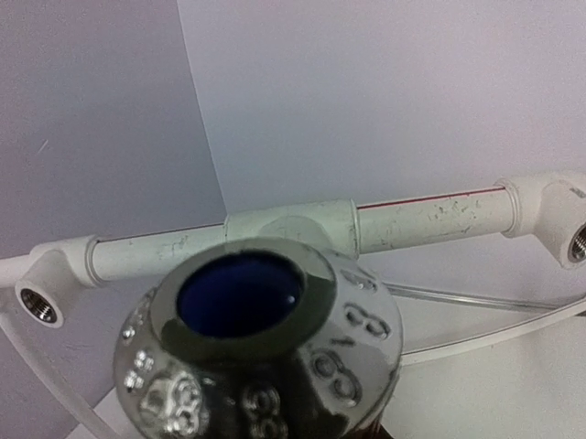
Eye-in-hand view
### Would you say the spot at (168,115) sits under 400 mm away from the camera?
No

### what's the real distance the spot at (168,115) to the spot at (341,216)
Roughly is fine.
596 mm

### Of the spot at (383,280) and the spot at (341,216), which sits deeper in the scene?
The spot at (383,280)

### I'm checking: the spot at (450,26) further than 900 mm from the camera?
No

